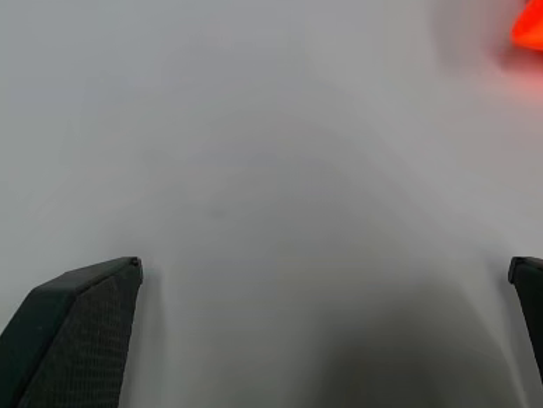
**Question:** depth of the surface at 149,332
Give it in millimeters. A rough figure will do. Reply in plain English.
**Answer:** The distance from the camera to the surface at 149,332 is 99 millimeters.

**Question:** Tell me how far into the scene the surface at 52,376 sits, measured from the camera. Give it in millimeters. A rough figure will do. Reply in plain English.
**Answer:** The z-distance from the camera to the surface at 52,376 is 64 millimeters.

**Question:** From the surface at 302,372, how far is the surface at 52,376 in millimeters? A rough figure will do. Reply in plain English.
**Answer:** The segment joining the surface at 302,372 and the surface at 52,376 has a length of 45 millimeters.

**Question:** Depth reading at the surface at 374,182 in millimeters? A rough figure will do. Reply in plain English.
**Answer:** From the viewpoint of this photo, the surface at 374,182 is 118 millimeters away.

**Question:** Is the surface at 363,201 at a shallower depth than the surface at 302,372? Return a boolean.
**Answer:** False

